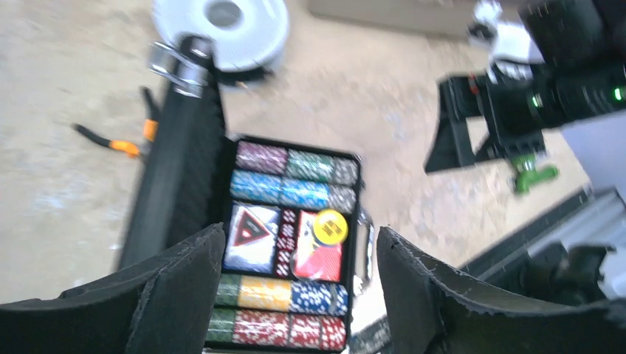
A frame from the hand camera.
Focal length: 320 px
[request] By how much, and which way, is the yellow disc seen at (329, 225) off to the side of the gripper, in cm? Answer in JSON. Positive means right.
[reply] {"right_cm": 2.6}
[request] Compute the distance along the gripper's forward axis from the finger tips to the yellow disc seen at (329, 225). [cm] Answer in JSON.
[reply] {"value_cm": 17.7}
